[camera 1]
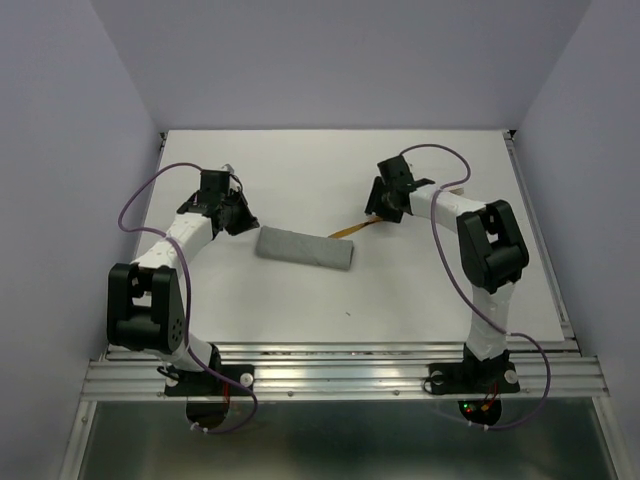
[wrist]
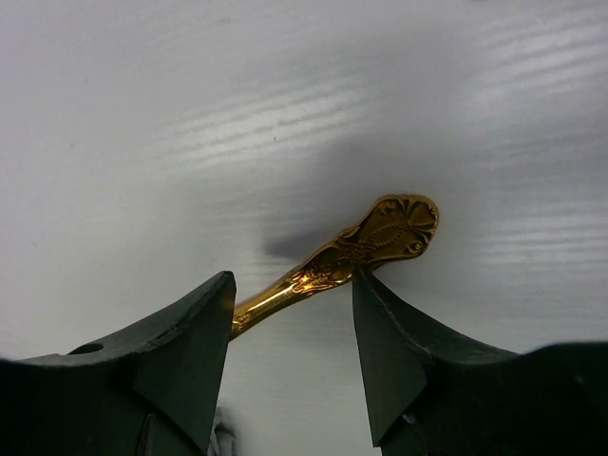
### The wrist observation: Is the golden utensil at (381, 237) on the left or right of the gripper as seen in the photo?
From what I can see, right.

